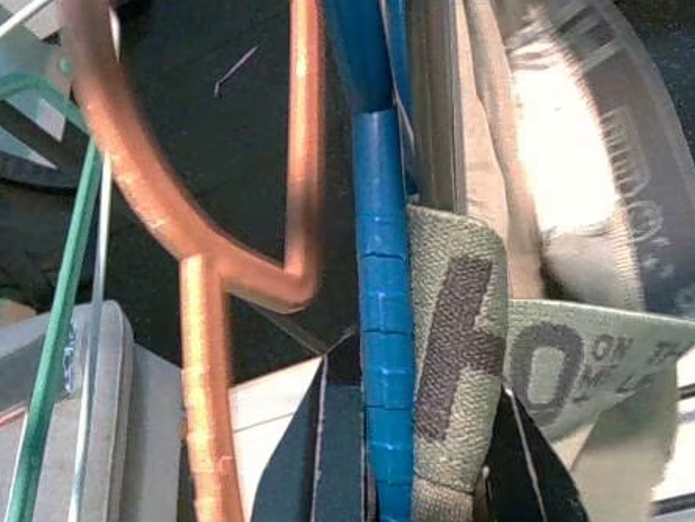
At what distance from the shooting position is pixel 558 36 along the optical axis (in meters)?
0.20

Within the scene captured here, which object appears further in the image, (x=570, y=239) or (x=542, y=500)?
(x=570, y=239)

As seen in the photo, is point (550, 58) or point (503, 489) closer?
point (503, 489)

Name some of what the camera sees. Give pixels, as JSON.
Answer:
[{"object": "blue plastic hanger", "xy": [381, 292]}, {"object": "grey-green fabric band", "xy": [467, 369]}]

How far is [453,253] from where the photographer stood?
77mm

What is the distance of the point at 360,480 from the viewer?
0.228 feet

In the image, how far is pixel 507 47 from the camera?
19.6 cm

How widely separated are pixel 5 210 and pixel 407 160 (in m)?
1.03

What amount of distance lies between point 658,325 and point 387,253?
106mm

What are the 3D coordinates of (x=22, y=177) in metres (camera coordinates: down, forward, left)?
(-0.130, 0.995, 0.512)

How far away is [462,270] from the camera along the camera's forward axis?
0.253ft

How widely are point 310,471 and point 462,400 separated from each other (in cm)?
2.0

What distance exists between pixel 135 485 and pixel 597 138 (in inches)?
29.02

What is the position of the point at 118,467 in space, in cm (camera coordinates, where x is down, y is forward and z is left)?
(24.5, 74.3, 27.2)

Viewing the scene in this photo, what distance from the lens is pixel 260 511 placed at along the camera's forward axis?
0.07 meters

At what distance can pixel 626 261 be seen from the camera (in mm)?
163

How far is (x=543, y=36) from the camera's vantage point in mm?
199

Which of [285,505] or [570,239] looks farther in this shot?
[570,239]
